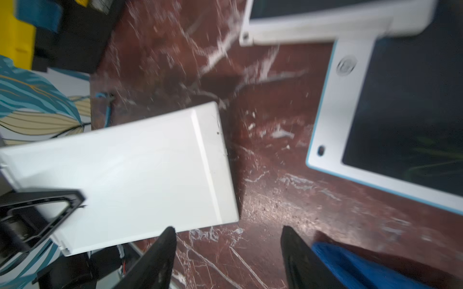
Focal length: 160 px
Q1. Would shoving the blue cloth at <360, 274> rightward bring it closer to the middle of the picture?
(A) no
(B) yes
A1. (A) no

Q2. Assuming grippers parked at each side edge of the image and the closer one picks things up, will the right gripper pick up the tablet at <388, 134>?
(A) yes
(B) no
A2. (A) yes

